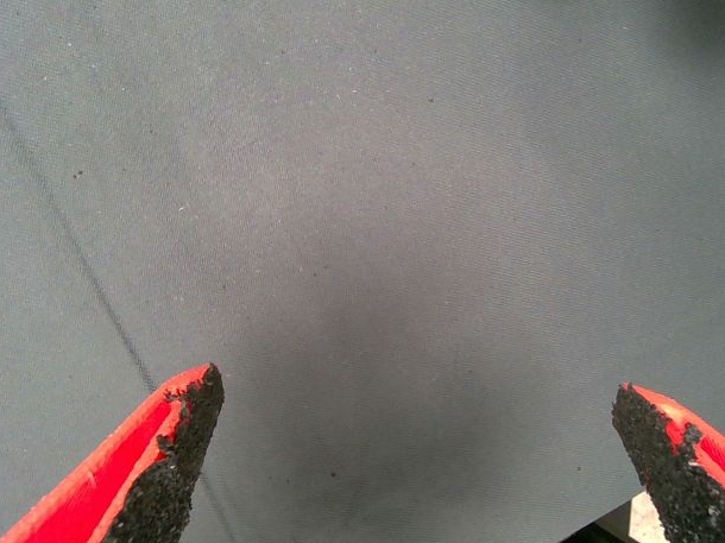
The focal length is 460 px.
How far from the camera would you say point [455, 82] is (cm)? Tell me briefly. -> Close to 18.7cm.
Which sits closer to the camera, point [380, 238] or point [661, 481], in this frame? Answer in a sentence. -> Point [661, 481] is the nearer one.
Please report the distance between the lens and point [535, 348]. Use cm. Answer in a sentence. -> It's about 19.7cm away.
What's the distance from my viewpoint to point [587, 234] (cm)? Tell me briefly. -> Close to 19.8cm.
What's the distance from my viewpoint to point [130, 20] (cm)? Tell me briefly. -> Depth: 16.9cm.
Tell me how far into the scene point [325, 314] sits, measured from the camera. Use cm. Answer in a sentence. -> That's 18.4cm.
